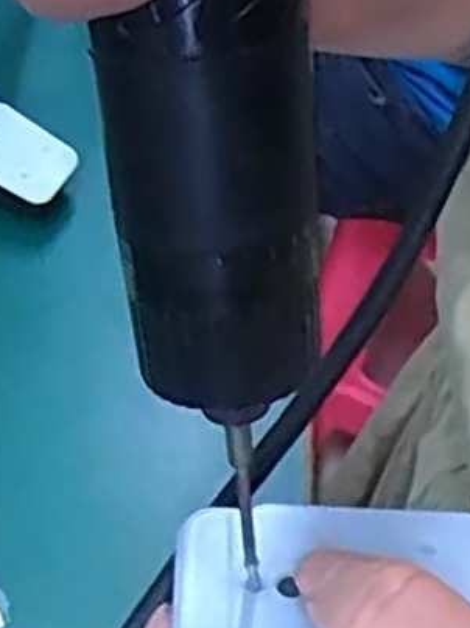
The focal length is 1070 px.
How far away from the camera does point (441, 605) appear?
195 millimetres

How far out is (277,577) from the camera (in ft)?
0.73

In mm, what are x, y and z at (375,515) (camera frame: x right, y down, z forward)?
(30, 43, 238)

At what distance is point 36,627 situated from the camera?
43.5cm

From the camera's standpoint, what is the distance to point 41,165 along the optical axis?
0.55 m

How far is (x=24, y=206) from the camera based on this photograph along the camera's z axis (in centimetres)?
55.5

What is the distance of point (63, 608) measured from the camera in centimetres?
44.3

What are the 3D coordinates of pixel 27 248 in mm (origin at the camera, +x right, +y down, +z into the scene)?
(-109, -34, 553)

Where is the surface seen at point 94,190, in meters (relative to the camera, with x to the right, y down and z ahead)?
(-0.075, -0.066, 0.564)

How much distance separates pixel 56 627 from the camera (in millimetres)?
436

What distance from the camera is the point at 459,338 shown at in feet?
0.86

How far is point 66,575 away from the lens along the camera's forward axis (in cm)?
45.5
